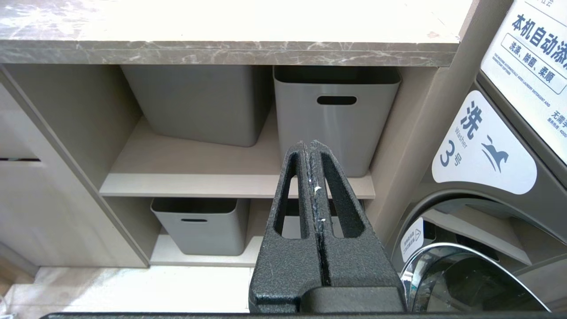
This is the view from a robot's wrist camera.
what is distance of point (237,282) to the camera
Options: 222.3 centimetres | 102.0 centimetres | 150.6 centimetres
102.0 centimetres
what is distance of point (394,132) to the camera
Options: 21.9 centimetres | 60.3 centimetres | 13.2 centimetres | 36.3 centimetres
60.3 centimetres
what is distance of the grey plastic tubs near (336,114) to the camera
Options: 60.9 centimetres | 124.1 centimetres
60.9 centimetres
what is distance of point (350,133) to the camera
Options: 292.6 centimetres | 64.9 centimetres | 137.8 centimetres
64.9 centimetres
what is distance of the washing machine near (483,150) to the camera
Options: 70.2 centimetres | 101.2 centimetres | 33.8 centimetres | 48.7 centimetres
33.8 centimetres
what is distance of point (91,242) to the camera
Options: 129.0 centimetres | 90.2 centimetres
90.2 centimetres
